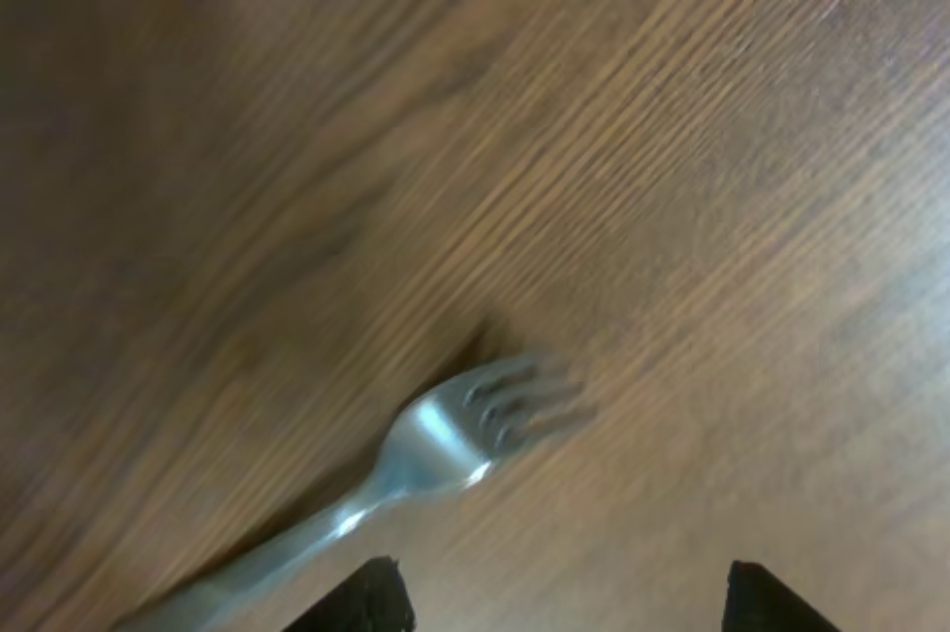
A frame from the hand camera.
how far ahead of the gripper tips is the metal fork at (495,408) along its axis Close to 7.4 centimeters.
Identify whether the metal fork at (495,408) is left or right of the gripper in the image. The answer is left.
